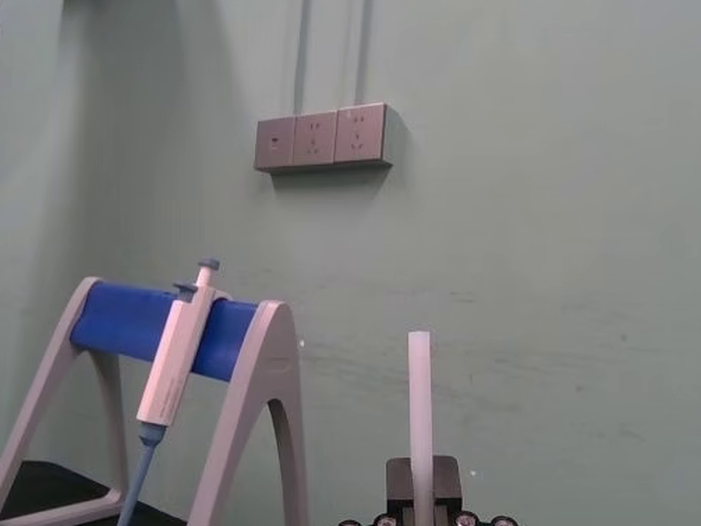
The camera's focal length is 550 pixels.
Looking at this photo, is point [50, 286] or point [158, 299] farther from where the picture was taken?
Point [50, 286].
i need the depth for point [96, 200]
Approximately 132.5 cm.
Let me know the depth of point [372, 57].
Approximately 88.5 cm.
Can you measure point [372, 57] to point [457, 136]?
Approximately 21.4 cm.
